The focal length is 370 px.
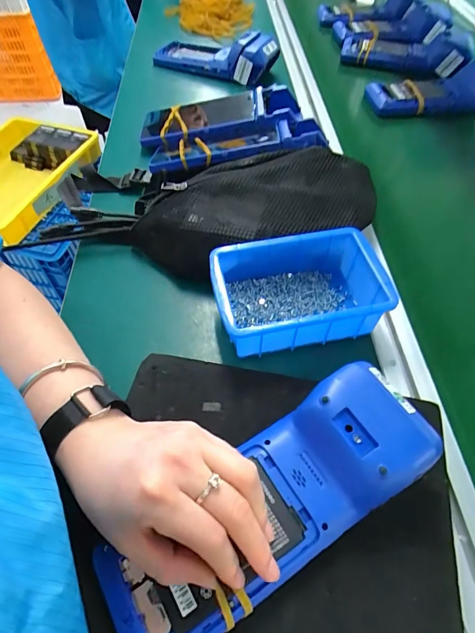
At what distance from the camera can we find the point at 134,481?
197mm

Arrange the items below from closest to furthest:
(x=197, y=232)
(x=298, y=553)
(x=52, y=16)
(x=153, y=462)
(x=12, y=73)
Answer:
(x=153, y=462), (x=298, y=553), (x=197, y=232), (x=52, y=16), (x=12, y=73)

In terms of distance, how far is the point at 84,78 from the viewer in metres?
0.984

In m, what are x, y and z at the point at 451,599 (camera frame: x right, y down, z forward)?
(0.133, 0.175, 0.230)

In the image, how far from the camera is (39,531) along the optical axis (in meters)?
0.179

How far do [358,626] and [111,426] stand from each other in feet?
0.639

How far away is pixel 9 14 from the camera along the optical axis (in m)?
1.436

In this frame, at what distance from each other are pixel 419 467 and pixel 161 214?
31.8cm

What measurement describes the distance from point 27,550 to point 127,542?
5.5 cm

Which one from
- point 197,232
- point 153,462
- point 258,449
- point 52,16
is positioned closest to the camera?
point 153,462

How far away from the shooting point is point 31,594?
0.164 meters

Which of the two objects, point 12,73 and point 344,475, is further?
point 12,73

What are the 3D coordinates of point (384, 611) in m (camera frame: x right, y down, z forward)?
(0.090, 0.182, 0.228)

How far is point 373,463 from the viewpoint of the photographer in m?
0.228

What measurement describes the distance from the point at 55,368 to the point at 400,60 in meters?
0.830

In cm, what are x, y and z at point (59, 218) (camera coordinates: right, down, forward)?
(-20.0, -11.0, 41.7)

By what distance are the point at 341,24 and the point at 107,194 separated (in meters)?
0.732

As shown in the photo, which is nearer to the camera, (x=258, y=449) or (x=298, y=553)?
(x=298, y=553)

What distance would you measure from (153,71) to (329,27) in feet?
1.585

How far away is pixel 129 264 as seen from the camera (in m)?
0.408

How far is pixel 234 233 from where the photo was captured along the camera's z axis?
354 millimetres

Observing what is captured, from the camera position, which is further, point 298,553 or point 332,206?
point 332,206

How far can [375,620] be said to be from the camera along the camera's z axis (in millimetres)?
226
